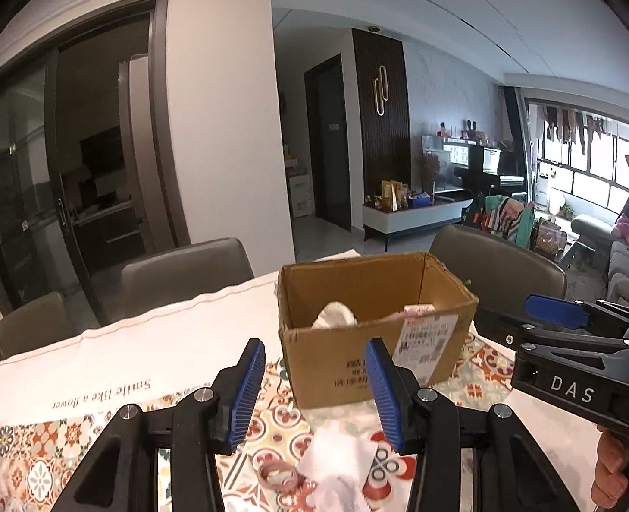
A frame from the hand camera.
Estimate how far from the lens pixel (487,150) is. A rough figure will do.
about 3062 mm

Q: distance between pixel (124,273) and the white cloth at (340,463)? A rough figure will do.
about 651 mm

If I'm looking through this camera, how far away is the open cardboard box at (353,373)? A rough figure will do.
about 284 mm

